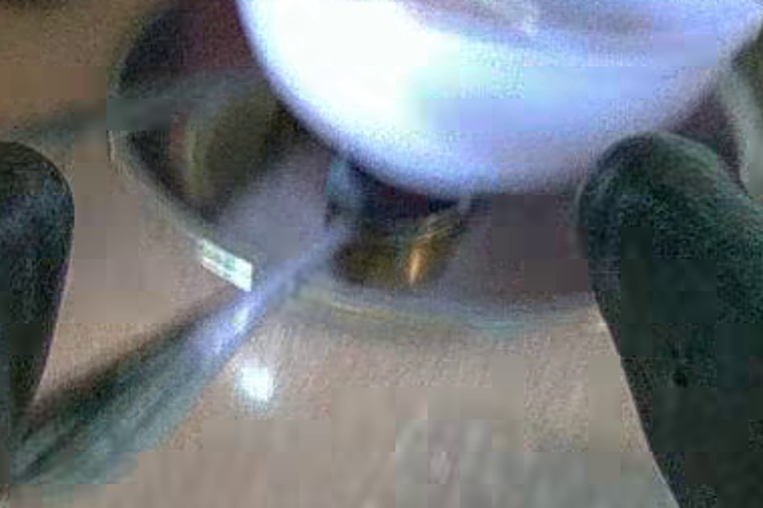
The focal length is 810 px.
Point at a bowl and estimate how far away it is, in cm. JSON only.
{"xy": [486, 43], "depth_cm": 16.5}
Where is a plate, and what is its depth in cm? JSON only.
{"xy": [278, 213], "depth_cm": 22.0}
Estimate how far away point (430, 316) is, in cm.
19.5
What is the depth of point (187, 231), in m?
0.19
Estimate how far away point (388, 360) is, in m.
0.19
